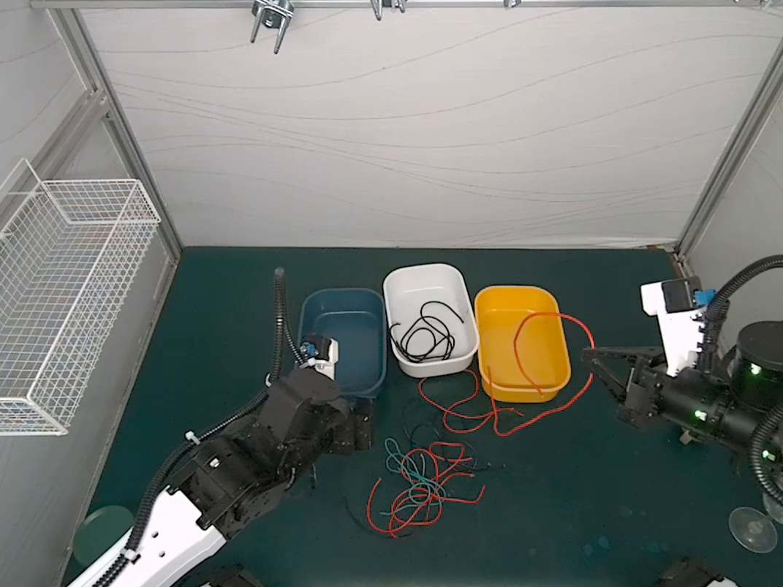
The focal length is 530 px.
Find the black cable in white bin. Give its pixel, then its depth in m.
(430, 339), 1.068 m
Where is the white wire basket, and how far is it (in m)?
(7, 335), 0.691 m
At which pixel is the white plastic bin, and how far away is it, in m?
(430, 310), 1.117 m
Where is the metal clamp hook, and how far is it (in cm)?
(271, 7), 81.1 cm
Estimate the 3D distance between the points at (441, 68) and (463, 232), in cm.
39.1
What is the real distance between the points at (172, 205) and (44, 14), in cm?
41.6
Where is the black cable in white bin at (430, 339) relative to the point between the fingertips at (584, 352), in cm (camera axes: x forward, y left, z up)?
46.1, 15.7, -2.1
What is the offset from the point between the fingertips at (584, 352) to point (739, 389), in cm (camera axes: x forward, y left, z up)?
-16.4, -7.5, -1.4
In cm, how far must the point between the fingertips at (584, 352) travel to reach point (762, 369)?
20.4
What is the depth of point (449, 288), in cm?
112.2
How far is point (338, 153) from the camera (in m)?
1.076
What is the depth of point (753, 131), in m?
1.013
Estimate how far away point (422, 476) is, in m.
0.888
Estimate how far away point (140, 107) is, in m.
0.987
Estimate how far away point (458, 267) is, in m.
1.113
